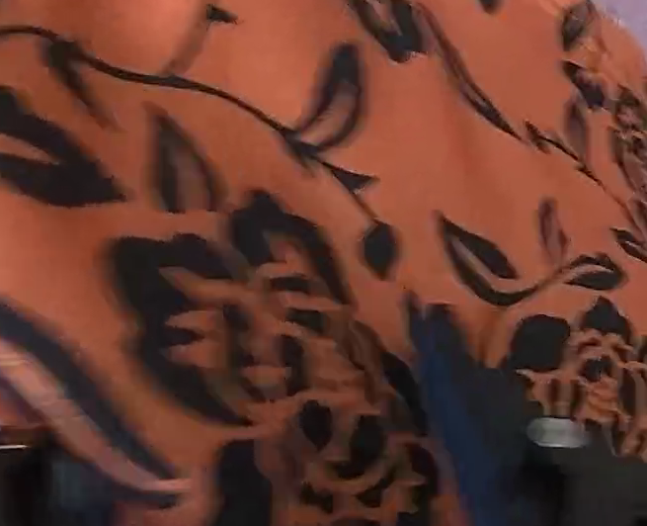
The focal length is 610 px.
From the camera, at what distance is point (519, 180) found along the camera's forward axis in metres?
0.164

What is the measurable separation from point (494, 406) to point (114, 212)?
67 millimetres

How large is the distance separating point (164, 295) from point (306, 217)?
3.7cm

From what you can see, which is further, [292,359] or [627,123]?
[627,123]

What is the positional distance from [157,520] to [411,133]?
10.3 centimetres

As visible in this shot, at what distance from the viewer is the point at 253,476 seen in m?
0.086

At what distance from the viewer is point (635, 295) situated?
0.170 m

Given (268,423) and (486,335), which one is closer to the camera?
(268,423)

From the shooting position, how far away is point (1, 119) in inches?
3.15

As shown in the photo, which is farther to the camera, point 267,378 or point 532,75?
point 532,75

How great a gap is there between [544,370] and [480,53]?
102 mm

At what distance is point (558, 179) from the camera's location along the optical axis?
176 mm

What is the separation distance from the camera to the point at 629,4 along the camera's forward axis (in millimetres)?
315

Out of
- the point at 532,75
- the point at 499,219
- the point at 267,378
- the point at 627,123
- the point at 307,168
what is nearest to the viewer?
the point at 267,378

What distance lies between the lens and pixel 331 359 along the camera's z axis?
10.5 centimetres

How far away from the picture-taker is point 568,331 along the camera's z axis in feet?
0.496

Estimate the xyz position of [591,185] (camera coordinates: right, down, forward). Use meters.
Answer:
(0.090, -0.023, 0.188)

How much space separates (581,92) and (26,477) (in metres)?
0.213

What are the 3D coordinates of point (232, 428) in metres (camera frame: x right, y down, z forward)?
(-0.013, 0.025, 0.087)

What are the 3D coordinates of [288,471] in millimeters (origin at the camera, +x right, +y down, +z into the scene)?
(-5, 33, 90)

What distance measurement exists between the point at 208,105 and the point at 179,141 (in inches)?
0.45

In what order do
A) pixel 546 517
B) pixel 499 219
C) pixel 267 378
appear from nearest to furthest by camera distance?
pixel 546 517, pixel 267 378, pixel 499 219

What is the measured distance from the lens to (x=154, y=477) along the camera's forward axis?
78mm
